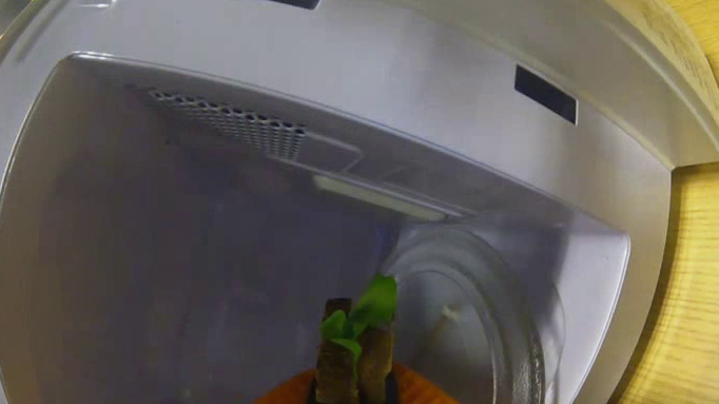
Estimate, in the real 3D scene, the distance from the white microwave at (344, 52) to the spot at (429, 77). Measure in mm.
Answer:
21 mm
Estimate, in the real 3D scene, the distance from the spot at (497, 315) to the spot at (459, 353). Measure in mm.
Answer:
32 mm
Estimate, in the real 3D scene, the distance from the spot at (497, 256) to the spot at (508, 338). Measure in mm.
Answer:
42 mm
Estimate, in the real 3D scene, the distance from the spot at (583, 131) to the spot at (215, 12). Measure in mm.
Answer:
103 mm
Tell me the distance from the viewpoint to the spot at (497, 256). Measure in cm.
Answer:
14.5 cm
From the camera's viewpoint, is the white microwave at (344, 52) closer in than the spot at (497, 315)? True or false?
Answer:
true
